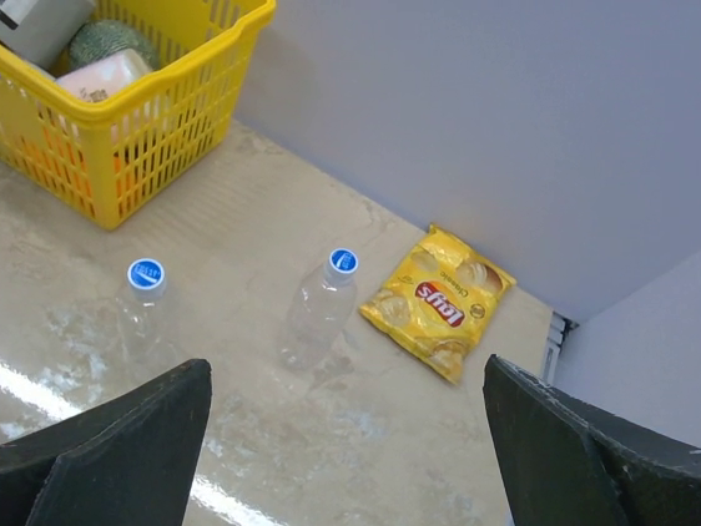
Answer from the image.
closer to camera: the yellow packet or the cap at (145, 273)? Answer: The cap is closest.
How broad is the yellow packet in millimeters? Answer: Maybe 163 mm.
